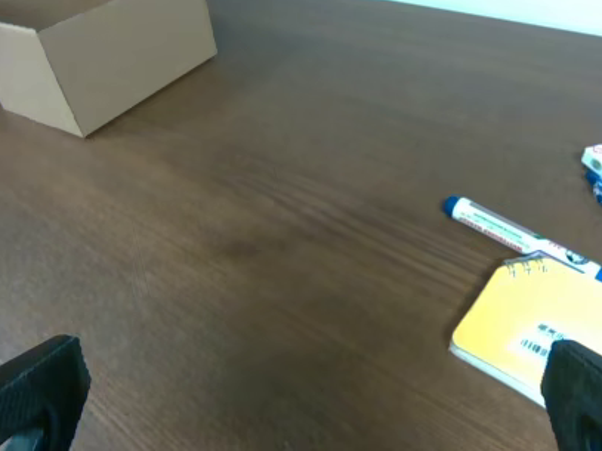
[request] Turned upside down by a half turn, would the image show the notepad in its left half? Answer in JSON.
[reply] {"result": "yes"}
[request] When listing objects in order starting from the image's right edge, does the notepad come before or after the gripper? Answer in JSON.
[reply] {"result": "before"}
